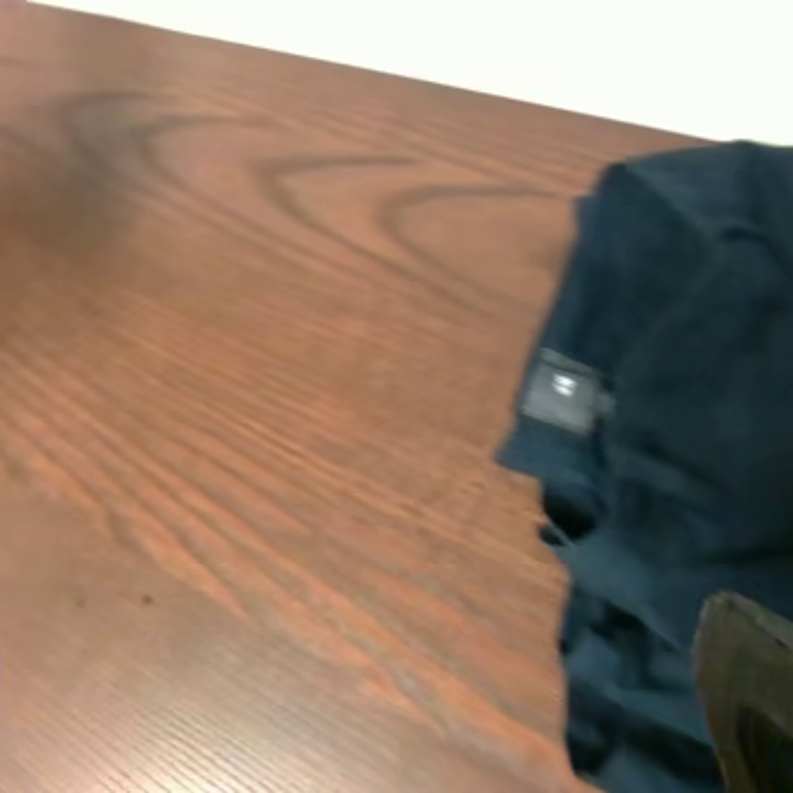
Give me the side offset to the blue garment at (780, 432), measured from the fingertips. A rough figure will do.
Right: 17 cm.

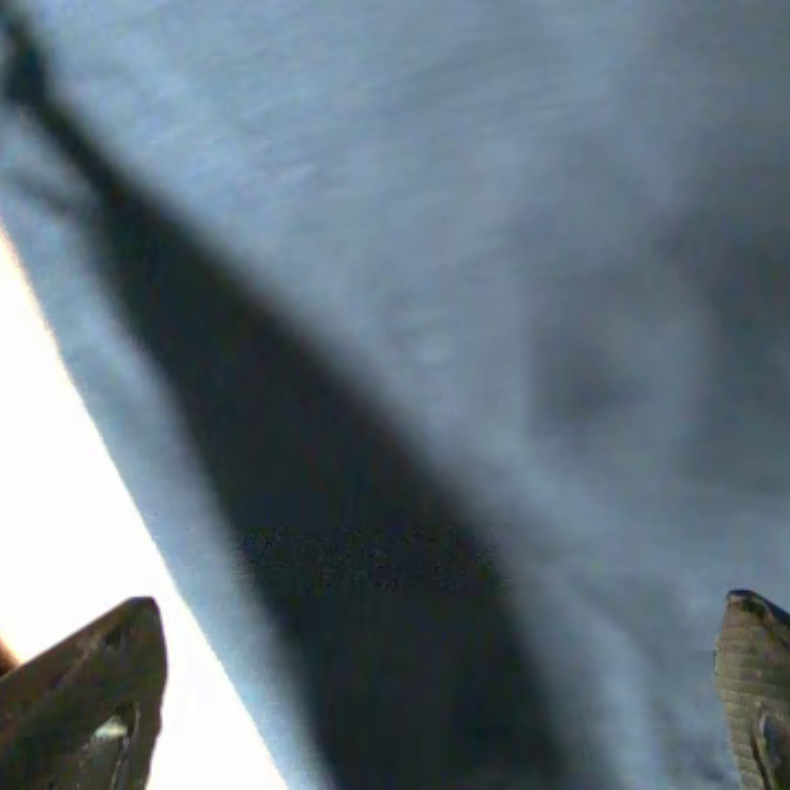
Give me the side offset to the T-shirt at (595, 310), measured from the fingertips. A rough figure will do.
Right: 4 cm.

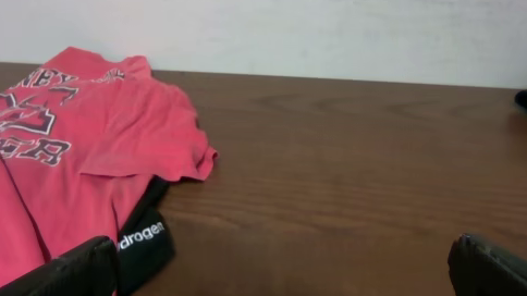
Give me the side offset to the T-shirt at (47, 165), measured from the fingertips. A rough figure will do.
Left: 23 cm.

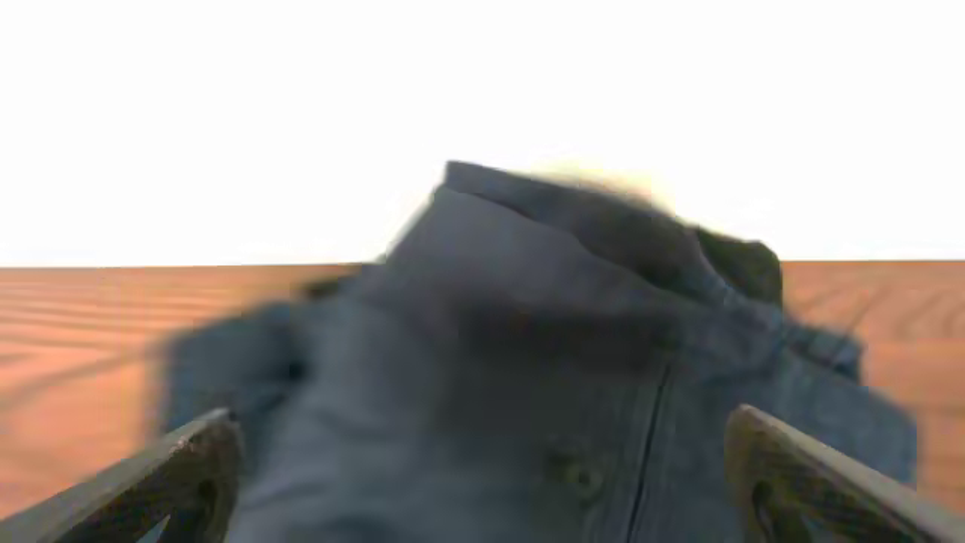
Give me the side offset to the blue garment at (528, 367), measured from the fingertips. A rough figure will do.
Right: 2 cm.

